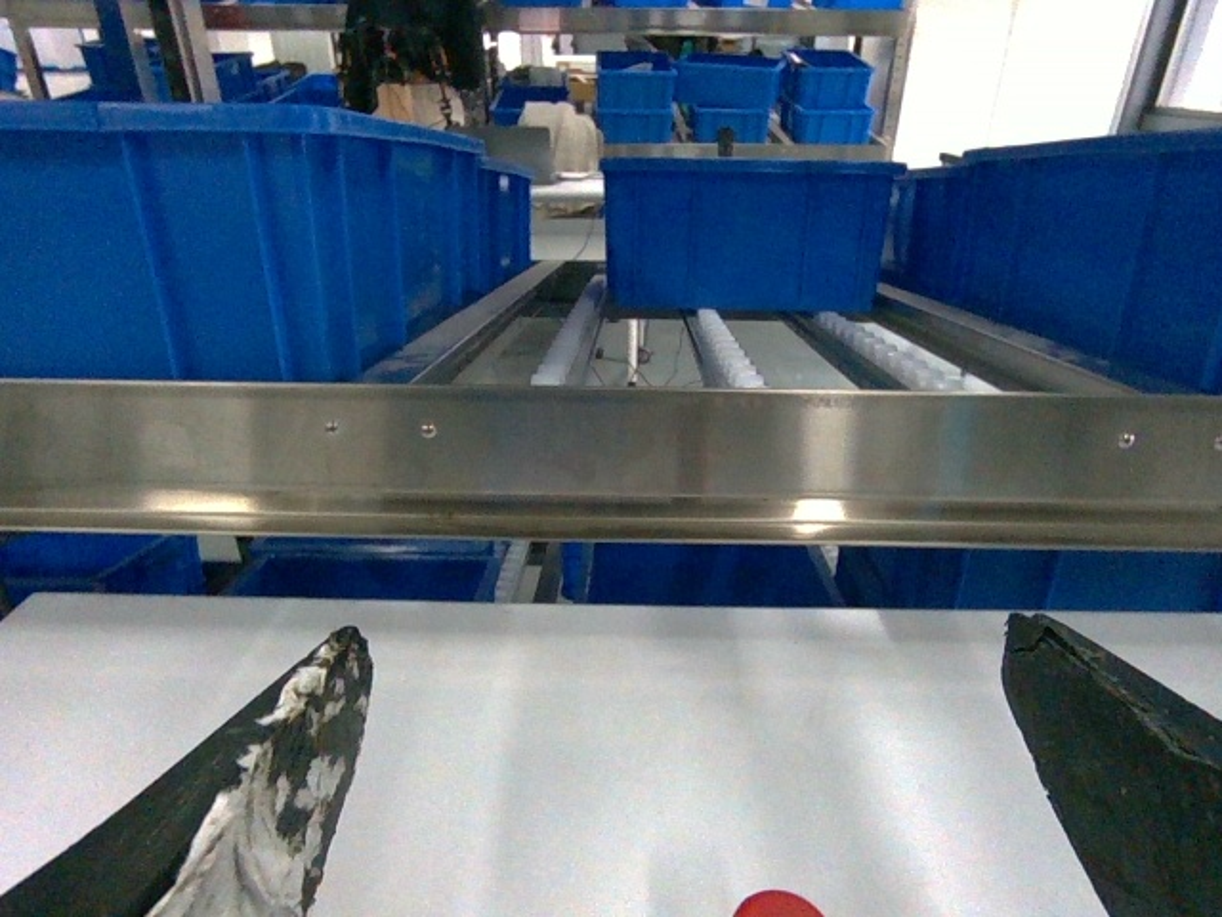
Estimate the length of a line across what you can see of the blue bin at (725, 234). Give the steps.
Real size ~ 31.4 cm
Edge pixels: (608, 232), (883, 238)
Size in pixels = sqrt((883 - 608)**2 + (238 - 232)**2) = 275 px
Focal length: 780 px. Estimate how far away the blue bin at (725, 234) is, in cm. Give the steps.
Distance from the camera = focal length * real size / size in pixels = 780 * 31.4 / 275 = 89.1 cm
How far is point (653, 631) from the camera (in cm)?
52.1
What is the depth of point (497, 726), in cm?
44.8
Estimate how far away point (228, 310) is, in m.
0.435
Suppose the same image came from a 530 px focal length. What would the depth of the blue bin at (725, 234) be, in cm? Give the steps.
Distance from the camera = focal length * real size / size in pixels = 530 * 31.4 / 275 = 60.5 cm
